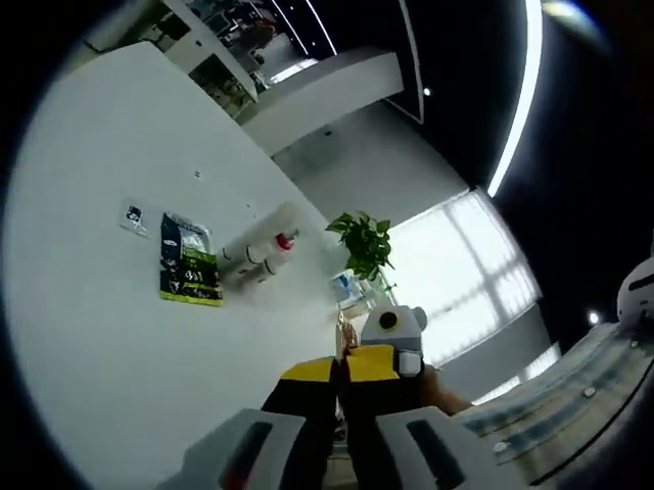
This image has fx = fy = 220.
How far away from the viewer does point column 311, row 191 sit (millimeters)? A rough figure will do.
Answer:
2988 mm
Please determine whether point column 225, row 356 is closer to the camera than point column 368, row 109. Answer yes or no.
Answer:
yes
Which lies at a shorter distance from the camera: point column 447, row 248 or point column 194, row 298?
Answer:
point column 194, row 298
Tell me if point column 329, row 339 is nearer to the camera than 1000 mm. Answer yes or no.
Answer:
yes
